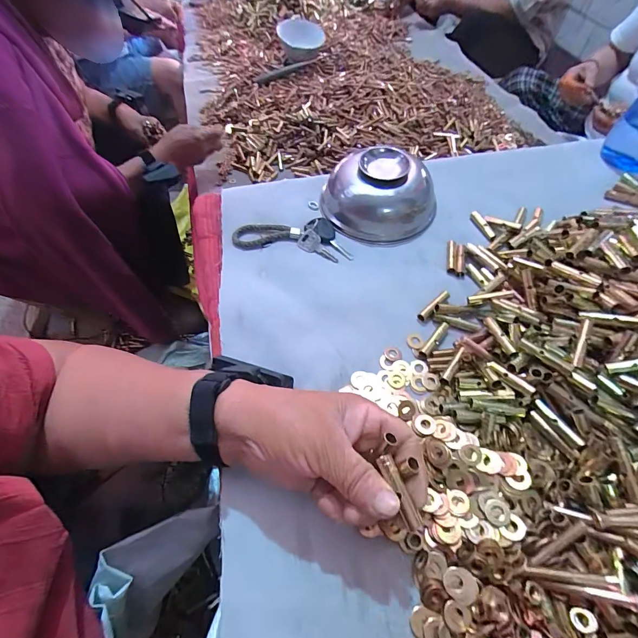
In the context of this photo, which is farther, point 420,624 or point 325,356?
point 325,356

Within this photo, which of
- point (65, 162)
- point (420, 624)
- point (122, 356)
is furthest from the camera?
point (65, 162)

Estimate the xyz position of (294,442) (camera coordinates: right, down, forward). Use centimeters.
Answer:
(-1.5, 7.5, 21.4)

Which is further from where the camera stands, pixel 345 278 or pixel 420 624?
pixel 345 278

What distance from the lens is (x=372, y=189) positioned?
0.403m

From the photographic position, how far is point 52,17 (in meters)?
0.627

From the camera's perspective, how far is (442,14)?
4.754 ft

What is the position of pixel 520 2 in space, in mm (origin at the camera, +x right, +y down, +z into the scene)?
(771, -1210, 1344)

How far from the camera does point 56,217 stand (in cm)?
66.3

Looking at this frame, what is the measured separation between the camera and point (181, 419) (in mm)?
252

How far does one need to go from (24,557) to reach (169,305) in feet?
2.729

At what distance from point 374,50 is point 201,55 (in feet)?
1.860

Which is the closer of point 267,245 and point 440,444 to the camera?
point 440,444

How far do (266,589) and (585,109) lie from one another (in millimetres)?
1442

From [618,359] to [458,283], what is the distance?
0.152m

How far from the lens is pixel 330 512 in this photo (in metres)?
0.222

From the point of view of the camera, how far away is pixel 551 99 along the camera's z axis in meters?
1.069

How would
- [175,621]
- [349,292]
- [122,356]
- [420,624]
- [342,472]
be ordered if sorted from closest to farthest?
[342,472] < [420,624] < [122,356] < [349,292] < [175,621]

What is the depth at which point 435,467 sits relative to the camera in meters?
0.270

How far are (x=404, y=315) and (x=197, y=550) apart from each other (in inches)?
13.57

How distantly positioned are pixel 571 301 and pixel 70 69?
1098mm

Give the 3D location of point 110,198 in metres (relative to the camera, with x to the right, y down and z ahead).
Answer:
(-0.389, -0.225, 0.657)

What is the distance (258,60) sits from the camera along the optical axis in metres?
1.067
